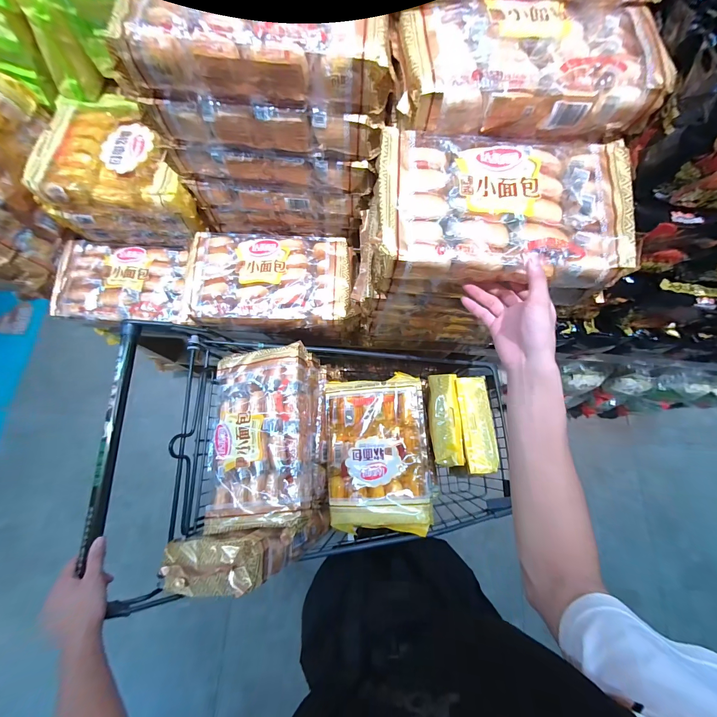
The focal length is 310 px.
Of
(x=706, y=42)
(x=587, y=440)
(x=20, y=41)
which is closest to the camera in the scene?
(x=706, y=42)

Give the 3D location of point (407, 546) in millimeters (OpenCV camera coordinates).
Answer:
(110, 420, 682)

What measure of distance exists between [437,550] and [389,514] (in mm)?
143

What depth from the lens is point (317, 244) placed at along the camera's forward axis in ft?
2.184

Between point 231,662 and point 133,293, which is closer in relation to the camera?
point 133,293

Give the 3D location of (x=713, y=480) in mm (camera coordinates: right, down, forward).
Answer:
(1682, 578, 1446)

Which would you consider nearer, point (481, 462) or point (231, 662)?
point (481, 462)

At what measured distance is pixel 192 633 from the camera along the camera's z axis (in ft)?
4.095

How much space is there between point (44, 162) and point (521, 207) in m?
0.853

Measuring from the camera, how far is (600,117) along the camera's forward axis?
411 mm

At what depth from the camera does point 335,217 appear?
2.158 feet

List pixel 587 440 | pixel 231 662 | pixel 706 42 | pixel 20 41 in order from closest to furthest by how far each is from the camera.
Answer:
pixel 706 42, pixel 20 41, pixel 231 662, pixel 587 440

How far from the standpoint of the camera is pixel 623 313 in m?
0.666

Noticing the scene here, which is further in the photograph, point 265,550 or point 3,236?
point 3,236

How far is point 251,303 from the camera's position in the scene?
24.62 inches

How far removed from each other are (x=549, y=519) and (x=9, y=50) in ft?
3.645

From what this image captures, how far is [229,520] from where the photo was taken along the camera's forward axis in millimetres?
544

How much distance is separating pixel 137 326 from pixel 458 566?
78.6cm

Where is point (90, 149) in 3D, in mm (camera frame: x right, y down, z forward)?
(-530, -414, 604)

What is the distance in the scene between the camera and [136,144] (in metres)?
0.589

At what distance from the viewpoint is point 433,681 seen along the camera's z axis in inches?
11.90

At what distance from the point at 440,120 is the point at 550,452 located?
436 millimetres

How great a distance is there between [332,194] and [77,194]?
486mm
